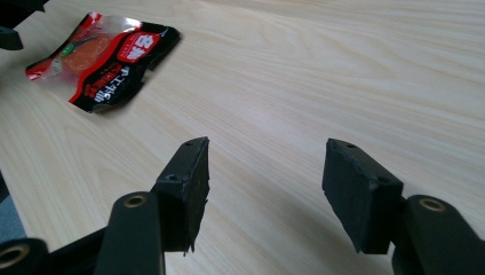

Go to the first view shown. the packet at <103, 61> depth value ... 25.4 cm.
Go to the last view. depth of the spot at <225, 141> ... 17.4 cm.
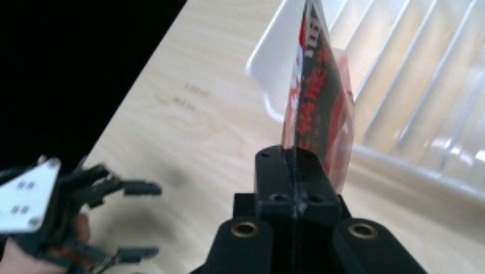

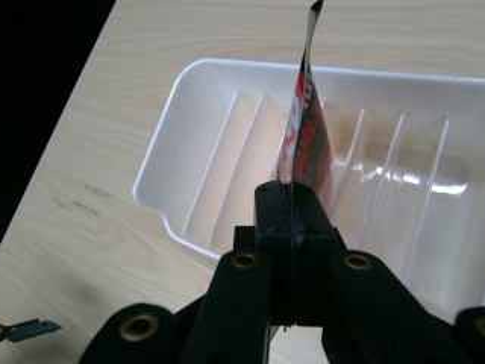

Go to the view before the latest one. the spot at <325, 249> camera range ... 7.7 cm.
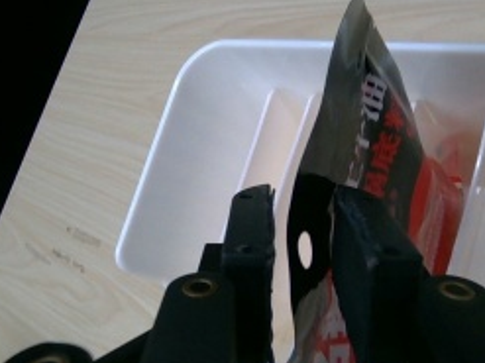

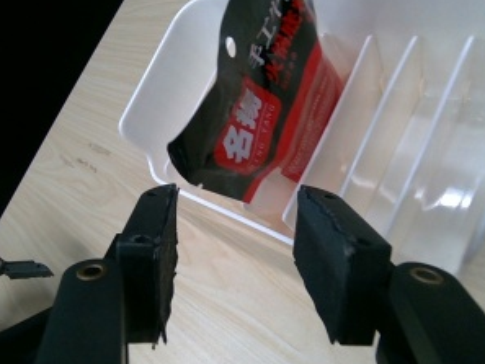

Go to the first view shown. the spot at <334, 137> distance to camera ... 15.0 cm.
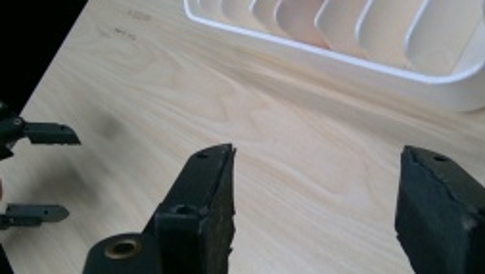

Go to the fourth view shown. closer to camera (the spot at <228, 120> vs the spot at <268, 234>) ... The spot at <268, 234>.
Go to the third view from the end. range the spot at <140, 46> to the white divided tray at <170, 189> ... 23.1 cm.
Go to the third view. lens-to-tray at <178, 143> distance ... 27.3 cm.
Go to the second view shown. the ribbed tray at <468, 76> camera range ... 28.7 cm.
